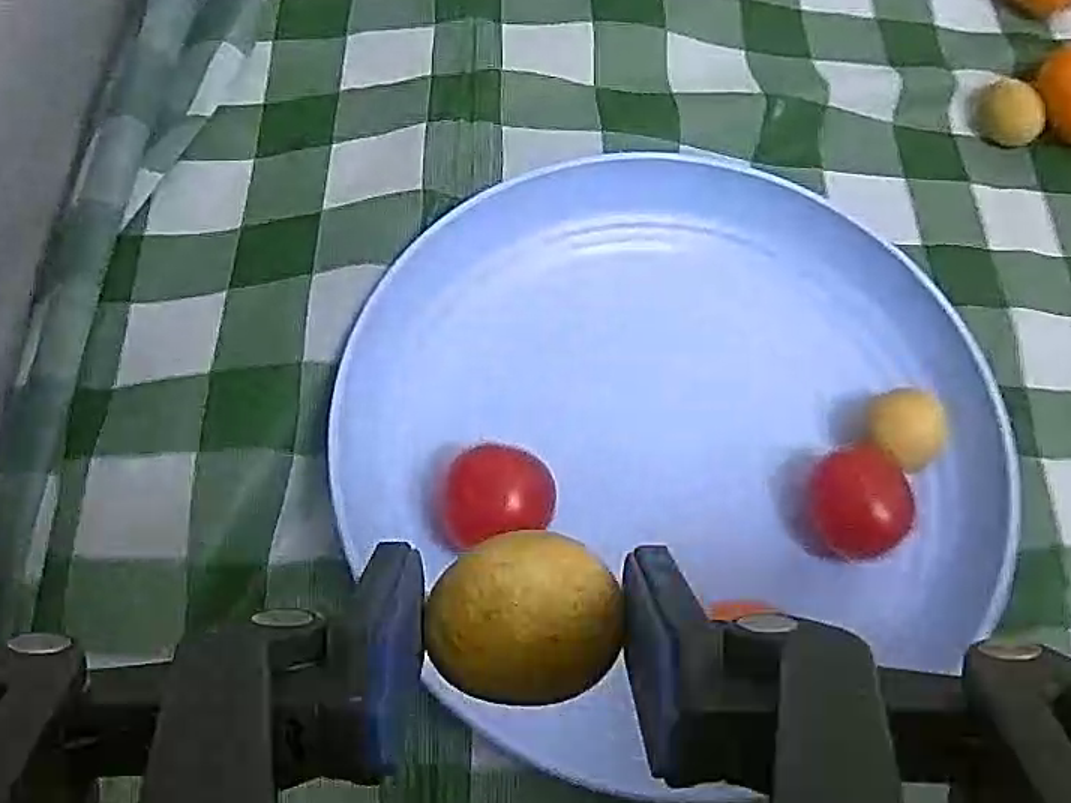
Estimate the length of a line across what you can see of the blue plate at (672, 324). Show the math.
Actual size ~ 19.7 cm
Edge pixels: (352, 333), (1014, 448)
Apparent size = sqrt((1014 - 352)**2 + (448 - 333)**2) = 672 px
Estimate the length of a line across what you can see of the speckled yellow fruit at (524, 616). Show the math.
Actual size ~ 2.2 cm
Edge pixels: (524, 532), (524, 704)
Apparent size = 704 - 532 = 172 px
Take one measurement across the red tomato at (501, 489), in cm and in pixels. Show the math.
Actual size ~ 3.0 cm
Edge pixels: (441, 505), (550, 476)
Apparent size = sqrt((550 - 441)**2 + (505 - 476)**2) = 113 px
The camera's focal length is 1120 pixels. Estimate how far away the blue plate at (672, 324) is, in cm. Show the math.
Depth = focal length * actual size / apparent size = 1120 * 19.7 / 672 = 32.8 cm
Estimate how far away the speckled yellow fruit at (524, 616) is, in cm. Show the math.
Depth = focal length * actual size / apparent size = 1120 * 2.2 / 172 = 14.3 cm
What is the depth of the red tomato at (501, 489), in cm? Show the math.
Depth = focal length * actual size / apparent size = 1120 * 3.0 / 113 = 29.7 cm
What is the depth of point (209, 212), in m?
0.35
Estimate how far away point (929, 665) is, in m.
0.28
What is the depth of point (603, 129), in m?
0.37
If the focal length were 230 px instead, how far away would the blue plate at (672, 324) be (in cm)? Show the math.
Depth = focal length * actual size / apparent size = 230 * 19.7 / 672 = 6.7 cm
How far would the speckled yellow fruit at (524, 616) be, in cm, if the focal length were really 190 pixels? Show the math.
Depth = focal length * actual size / apparent size = 190 * 2.2 / 172 = 2.4 cm
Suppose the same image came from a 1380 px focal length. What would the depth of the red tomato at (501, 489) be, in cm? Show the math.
Depth = focal length * actual size / apparent size = 1380 * 3.0 / 113 = 36.6 cm
